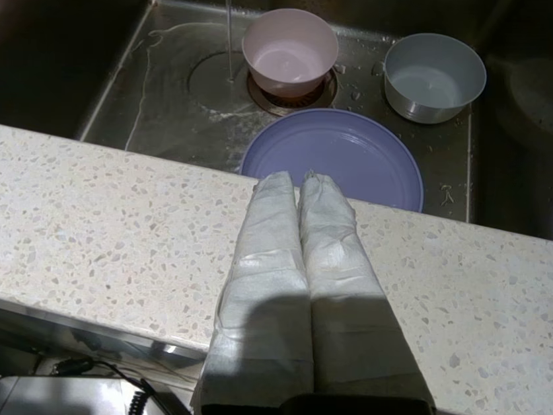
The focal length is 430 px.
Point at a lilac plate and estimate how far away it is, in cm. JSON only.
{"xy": [326, 141], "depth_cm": 51.1}
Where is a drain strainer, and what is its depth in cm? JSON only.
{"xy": [276, 105], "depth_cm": 56.5}
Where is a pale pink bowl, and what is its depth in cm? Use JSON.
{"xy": [291, 49], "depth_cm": 57.9}
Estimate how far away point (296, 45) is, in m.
0.578
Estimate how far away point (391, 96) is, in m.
0.540
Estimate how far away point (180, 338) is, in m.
0.199
